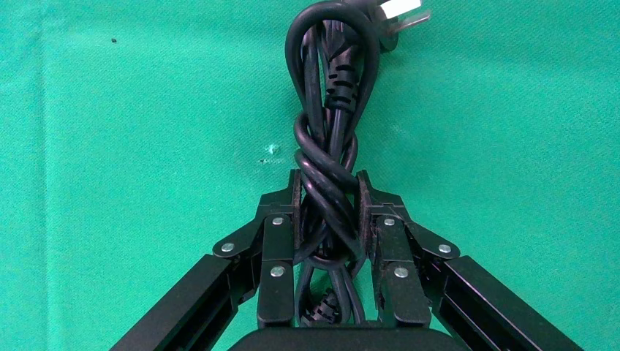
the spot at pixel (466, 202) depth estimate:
0.180 metres
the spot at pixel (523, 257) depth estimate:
0.183 metres
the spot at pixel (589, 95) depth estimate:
0.163 metres
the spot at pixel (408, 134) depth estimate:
0.176 metres
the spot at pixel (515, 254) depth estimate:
0.183 metres
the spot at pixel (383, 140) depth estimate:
0.177 metres
